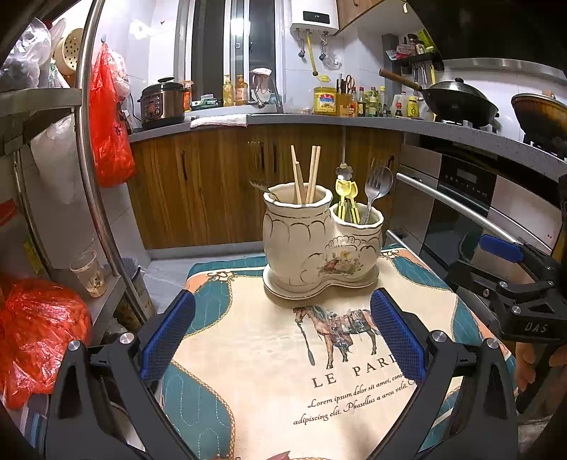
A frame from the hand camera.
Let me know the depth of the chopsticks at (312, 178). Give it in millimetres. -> ~284 millimetres
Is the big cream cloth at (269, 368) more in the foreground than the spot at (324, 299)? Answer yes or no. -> Yes
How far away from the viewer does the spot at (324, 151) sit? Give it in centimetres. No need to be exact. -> ~109 centimetres
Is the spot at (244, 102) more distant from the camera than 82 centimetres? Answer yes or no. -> Yes
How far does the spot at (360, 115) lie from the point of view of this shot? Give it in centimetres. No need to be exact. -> ~118 centimetres
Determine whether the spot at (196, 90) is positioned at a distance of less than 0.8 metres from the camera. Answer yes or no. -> No
